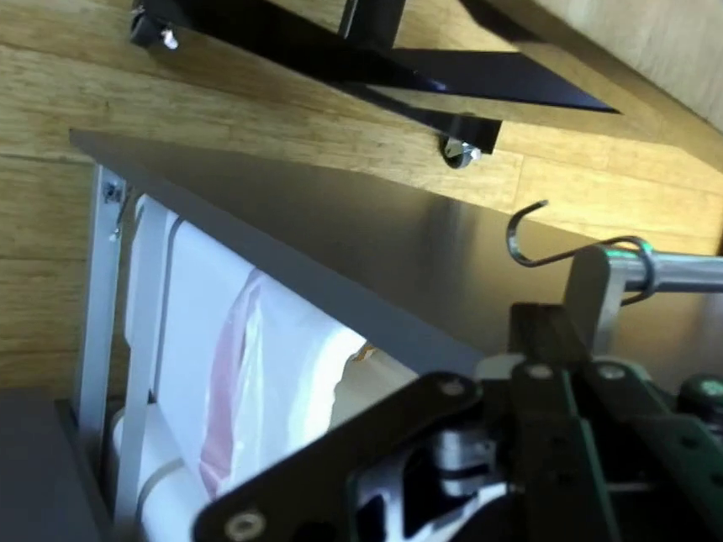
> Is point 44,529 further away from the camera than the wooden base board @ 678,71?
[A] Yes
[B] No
[A]
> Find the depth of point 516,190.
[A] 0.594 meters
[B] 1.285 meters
[B]
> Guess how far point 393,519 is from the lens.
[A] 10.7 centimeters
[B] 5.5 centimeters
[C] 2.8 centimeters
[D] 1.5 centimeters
[A]
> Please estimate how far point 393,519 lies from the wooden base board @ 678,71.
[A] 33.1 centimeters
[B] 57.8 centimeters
[A]
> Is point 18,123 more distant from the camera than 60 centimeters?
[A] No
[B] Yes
[B]
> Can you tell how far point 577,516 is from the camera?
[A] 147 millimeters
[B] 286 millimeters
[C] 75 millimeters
[C]
